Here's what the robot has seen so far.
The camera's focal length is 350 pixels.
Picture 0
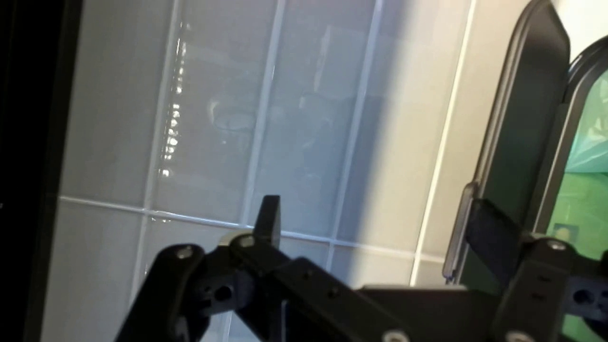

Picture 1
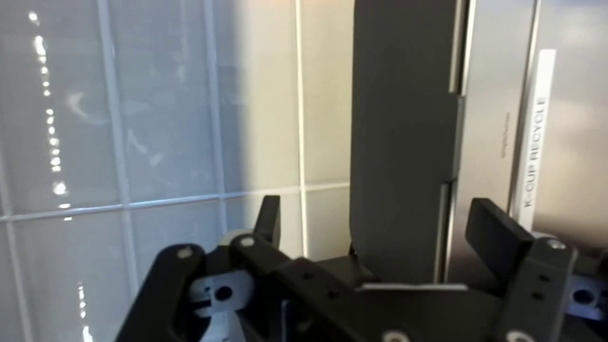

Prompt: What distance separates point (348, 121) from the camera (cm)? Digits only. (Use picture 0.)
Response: 39.0

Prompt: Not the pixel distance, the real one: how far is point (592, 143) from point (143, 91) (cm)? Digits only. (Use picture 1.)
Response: 39.9

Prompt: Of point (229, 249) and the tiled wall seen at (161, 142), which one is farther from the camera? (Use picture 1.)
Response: tiled wall seen at (161, 142)

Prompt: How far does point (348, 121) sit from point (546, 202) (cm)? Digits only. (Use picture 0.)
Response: 21.1

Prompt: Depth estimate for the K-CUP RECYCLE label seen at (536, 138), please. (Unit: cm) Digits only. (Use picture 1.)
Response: 21.2

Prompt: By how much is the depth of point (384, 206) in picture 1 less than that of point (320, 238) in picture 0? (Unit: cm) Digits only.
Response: 14.3

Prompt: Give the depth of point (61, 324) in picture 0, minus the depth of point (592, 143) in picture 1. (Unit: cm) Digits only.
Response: 15.4

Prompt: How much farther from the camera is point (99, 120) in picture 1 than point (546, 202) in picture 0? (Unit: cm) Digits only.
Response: 14.1

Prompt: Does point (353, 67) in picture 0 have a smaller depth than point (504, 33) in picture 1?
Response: No

